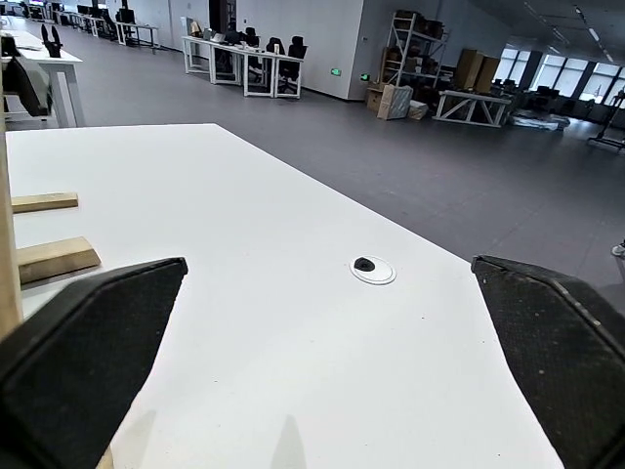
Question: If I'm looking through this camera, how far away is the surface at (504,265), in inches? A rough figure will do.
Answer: The surface at (504,265) sits about 3 in away.

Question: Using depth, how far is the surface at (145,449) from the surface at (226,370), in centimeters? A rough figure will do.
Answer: Straight line: 7 cm.

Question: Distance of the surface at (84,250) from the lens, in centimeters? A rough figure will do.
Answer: It's roughly 30 cm from the lens.

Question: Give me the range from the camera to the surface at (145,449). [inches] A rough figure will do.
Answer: Roughly 7 in.

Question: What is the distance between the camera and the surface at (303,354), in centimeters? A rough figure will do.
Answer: It's 26 cm away.

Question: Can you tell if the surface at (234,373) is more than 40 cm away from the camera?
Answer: No.

